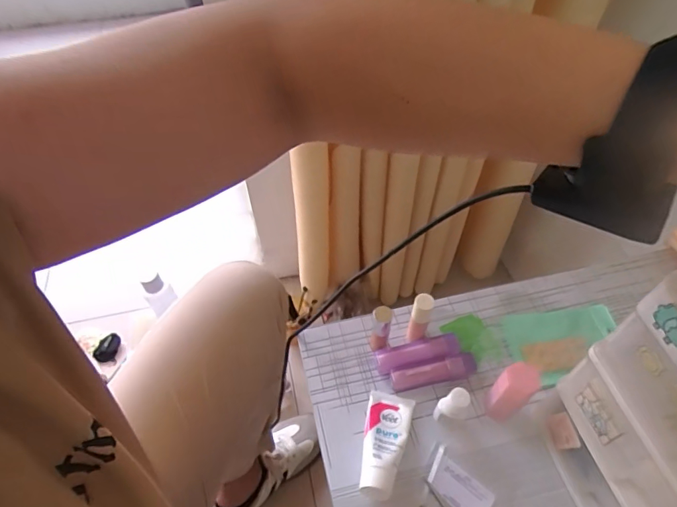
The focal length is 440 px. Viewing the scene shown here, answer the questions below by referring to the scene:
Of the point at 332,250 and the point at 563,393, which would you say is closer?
the point at 563,393

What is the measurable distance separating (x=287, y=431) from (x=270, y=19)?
32.85 inches

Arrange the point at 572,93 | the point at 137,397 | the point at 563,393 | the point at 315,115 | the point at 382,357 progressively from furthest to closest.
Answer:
the point at 137,397 > the point at 382,357 > the point at 563,393 > the point at 315,115 > the point at 572,93

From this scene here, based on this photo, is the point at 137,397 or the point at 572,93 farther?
the point at 137,397

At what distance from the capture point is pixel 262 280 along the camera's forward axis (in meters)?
0.603

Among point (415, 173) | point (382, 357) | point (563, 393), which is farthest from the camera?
point (415, 173)

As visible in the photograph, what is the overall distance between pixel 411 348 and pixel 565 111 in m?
0.316

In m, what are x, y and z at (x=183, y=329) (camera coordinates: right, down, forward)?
(-0.205, 0.101, 0.579)

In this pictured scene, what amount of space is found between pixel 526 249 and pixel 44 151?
0.996m

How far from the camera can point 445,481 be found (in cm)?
40.2

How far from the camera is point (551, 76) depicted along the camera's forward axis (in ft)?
0.611

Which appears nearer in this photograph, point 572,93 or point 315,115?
point 572,93

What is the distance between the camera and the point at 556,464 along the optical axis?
41.0cm

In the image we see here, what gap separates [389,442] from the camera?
0.411 metres

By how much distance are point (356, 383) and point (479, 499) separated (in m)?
0.152

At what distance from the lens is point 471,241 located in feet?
3.419

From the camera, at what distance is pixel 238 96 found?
230mm

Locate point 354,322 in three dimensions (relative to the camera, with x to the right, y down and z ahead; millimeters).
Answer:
(18, 80, 510)

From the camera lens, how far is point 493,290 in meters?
0.533

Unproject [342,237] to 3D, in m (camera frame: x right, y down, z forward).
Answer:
(0.009, -0.034, 0.926)

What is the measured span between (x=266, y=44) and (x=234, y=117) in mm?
41

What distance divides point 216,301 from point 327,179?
12.91 inches

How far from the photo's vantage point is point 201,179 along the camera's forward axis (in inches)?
9.77
